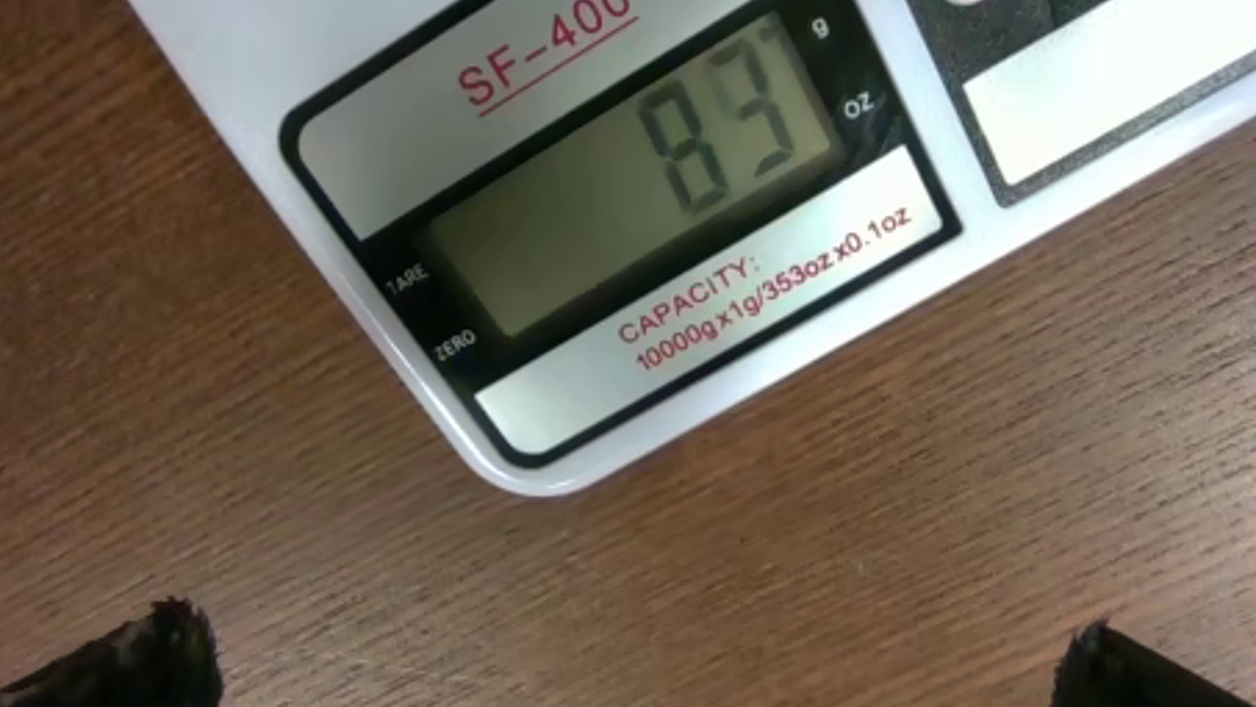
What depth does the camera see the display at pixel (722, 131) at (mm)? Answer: 111mm
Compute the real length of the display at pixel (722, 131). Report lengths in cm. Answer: 5.0cm
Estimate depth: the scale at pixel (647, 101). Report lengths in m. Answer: 0.109m
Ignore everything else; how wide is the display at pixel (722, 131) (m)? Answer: 0.018m
